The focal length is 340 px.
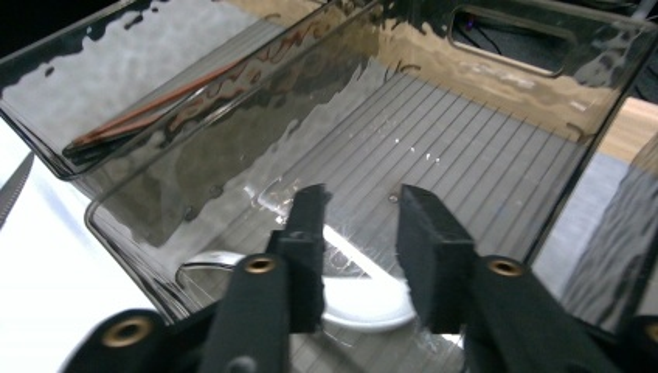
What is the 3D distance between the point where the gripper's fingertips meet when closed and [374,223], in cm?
9.9

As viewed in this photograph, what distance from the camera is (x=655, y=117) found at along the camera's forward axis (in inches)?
8.39

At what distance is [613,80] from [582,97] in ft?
0.060

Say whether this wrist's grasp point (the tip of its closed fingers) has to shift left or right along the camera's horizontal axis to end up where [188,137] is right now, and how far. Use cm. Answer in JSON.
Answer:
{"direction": "left", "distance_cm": 7.8}

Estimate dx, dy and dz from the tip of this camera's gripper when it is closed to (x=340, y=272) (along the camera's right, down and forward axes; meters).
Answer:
(-0.002, 0.042, 0.080)

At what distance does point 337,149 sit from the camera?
0.816ft

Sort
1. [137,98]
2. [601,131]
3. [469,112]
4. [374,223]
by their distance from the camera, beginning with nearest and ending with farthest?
[601,131] < [374,223] < [469,112] < [137,98]

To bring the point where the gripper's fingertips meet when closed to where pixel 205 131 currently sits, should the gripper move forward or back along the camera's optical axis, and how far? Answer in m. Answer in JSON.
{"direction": "forward", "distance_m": 0.061}

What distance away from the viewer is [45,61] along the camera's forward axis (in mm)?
249

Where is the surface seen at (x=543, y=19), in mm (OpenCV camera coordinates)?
(133, -103, 207)

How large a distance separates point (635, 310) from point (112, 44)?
0.352m

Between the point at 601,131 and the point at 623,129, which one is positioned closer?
the point at 601,131

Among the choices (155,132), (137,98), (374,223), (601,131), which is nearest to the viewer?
(601,131)

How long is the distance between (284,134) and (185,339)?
0.173 m

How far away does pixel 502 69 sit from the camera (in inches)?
9.61

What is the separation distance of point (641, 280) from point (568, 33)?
166mm

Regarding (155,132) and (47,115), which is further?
(47,115)

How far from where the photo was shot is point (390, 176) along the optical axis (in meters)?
0.228

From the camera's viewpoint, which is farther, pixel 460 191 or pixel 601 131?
pixel 460 191

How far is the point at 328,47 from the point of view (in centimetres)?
21.3

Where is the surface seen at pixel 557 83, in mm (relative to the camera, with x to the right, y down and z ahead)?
(154, -69, 224)

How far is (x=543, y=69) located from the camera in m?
0.227

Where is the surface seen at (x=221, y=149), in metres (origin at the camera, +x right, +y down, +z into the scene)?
(-0.060, -0.020, 0.189)

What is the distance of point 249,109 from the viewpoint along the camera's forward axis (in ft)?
0.620

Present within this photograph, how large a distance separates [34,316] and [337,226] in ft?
0.621

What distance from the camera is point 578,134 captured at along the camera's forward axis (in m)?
0.228

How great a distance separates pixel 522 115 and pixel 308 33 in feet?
0.542
